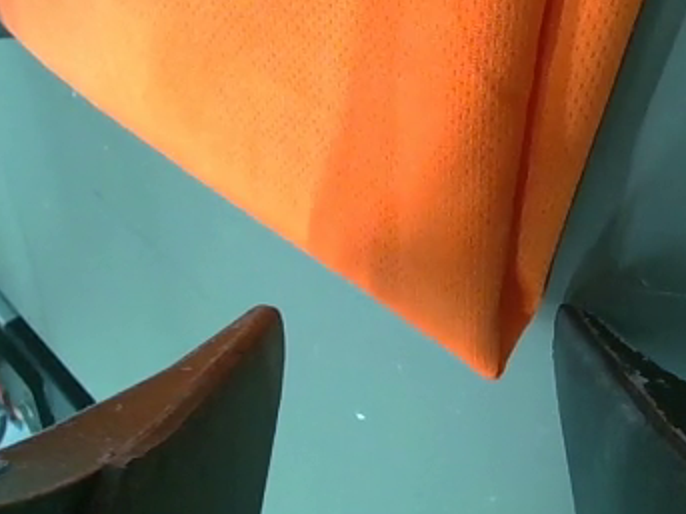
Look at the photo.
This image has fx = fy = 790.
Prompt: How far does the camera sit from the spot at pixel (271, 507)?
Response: Approximately 0.325 meters

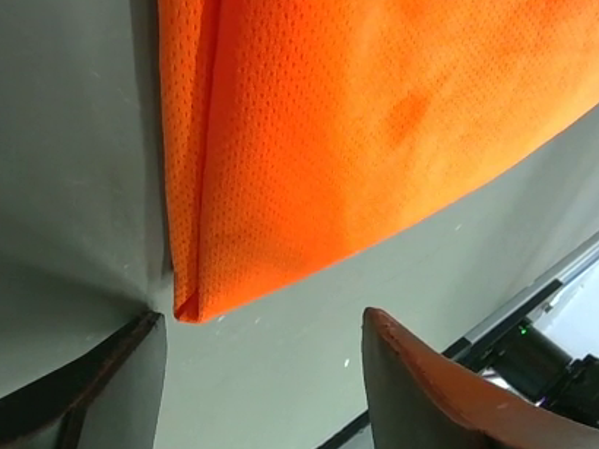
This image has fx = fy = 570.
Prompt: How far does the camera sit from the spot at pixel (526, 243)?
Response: Approximately 0.420 meters

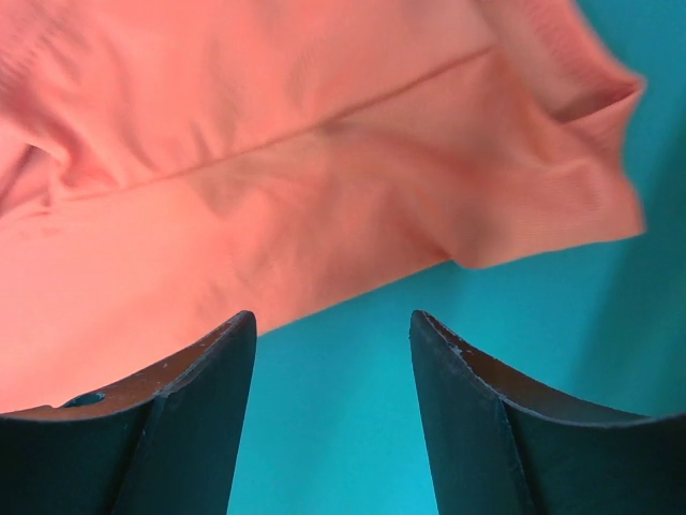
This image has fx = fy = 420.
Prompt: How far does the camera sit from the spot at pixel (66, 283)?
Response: Approximately 0.206 meters

